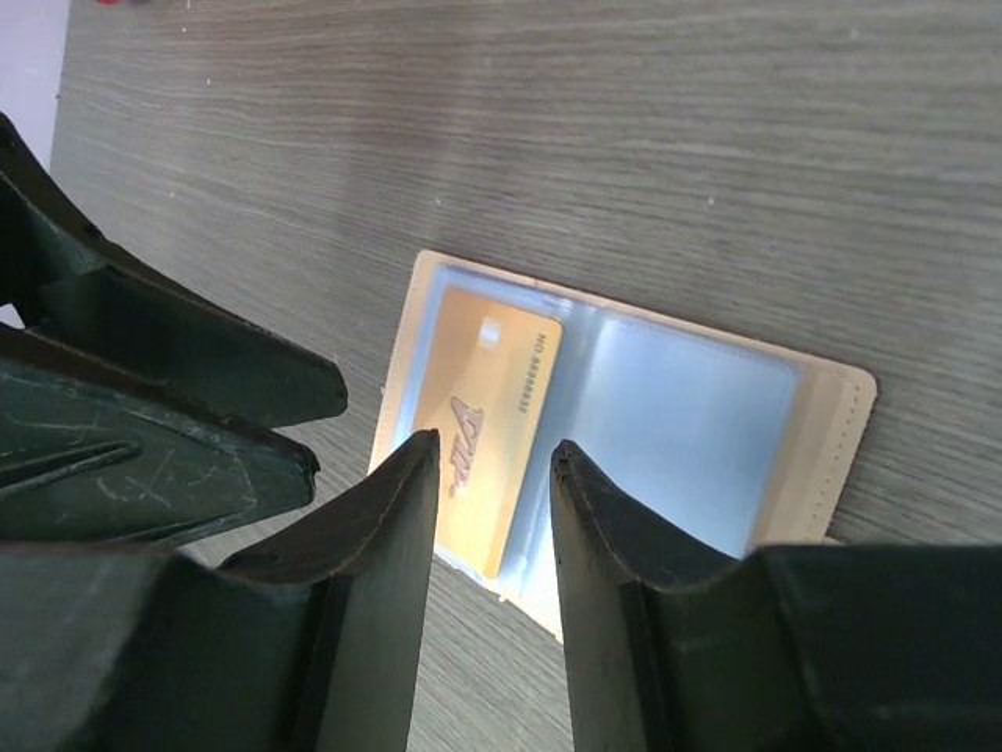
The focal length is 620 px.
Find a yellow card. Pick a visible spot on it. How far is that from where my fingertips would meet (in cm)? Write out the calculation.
Where the fingertips would meet: pixel (491, 449), depth: about 14.9 cm
Yellow card: pixel (492, 356), depth: about 20.4 cm
Ahead = object depth - fingertip depth = 20.4 - 14.9 = 5.5 cm
Right of the fingertips: about -0.1 cm
Down from the fingertips: about -2.4 cm
Distance = sqrt(ahead^2 + right^2 + down^2) = sqrt(5.5^2 + (-0.1)^2 + (-2.4)^2) = 6.0 cm
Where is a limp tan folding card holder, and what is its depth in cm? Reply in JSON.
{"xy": [731, 431], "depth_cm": 15.7}
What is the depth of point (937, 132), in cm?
13.4
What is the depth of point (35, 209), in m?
0.154
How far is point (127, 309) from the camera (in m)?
0.164
